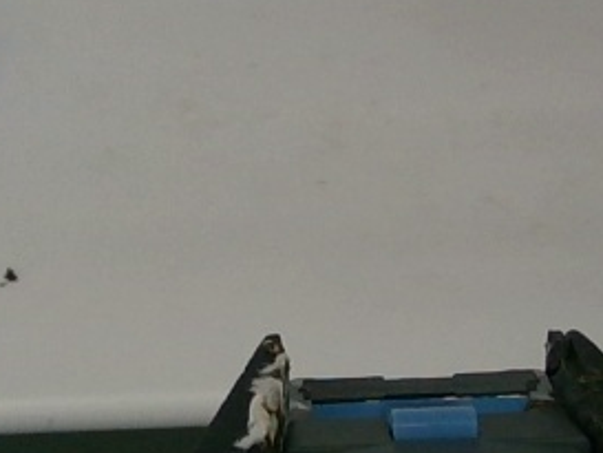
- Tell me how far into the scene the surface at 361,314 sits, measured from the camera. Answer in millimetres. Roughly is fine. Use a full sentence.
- The surface at 361,314 sits 488 millimeters from the camera.
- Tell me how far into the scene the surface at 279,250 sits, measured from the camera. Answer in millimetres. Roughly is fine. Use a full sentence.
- The surface at 279,250 sits 525 millimeters from the camera.
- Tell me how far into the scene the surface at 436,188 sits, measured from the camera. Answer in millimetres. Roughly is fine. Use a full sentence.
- The surface at 436,188 sits 551 millimeters from the camera.
